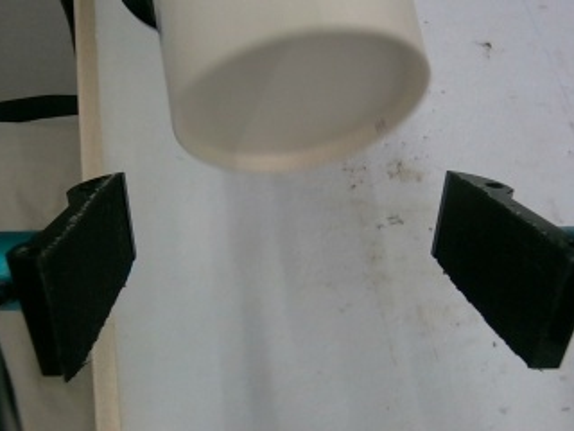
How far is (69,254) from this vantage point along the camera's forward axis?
70 millimetres

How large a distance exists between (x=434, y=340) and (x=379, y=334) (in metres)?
0.030

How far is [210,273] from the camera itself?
0.211 metres

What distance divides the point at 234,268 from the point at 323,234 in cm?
5.4

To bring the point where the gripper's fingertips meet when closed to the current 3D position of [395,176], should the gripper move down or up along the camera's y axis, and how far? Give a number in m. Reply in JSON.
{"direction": "up", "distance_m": 0.030}

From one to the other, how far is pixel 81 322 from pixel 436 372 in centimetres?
18.9

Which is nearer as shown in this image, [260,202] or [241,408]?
[241,408]

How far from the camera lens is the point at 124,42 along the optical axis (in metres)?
0.247

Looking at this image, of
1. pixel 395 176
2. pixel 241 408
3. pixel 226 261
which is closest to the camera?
pixel 241 408

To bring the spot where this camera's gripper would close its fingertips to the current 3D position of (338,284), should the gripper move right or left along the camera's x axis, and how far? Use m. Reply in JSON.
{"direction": "right", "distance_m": 0.029}

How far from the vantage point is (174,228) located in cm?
21.6

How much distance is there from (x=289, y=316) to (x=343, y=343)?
3.1 cm

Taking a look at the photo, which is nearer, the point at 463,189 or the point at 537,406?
the point at 463,189

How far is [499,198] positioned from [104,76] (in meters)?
0.236

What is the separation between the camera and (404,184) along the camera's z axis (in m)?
0.239

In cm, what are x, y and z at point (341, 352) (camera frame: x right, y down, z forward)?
(2.8, 7.2, 20.7)

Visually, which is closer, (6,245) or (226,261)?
(6,245)

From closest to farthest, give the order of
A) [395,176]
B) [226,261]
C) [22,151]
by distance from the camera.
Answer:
[226,261] < [395,176] < [22,151]

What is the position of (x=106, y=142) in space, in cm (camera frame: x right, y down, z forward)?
(-10.9, -4.4, 22.6)

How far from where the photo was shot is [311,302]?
213 mm

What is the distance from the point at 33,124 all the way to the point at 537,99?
0.434m

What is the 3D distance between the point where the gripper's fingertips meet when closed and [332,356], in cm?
11.7

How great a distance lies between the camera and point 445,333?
0.216 metres

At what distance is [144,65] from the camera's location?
244 millimetres

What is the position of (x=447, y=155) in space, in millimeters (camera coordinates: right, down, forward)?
(98, -37, 248)

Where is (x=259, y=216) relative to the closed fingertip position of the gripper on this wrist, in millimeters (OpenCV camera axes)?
(-15, -6, 111)

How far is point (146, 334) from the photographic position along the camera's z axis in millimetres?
198
